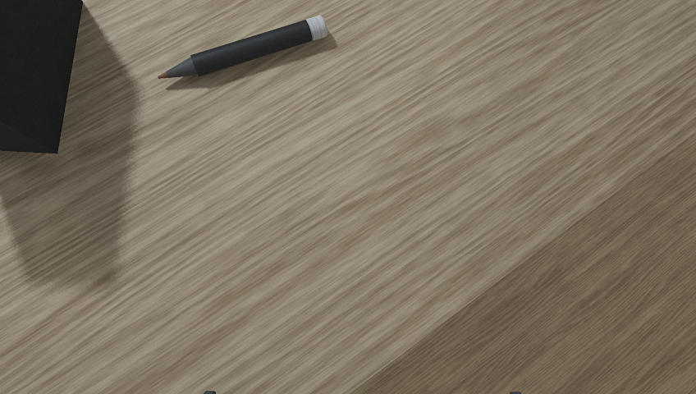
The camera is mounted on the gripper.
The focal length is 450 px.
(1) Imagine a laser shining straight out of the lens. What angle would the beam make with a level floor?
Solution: 77 deg.
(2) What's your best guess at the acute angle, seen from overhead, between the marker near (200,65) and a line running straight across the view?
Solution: 22 deg.
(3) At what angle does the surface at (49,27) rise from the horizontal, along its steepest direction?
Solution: 90 deg.
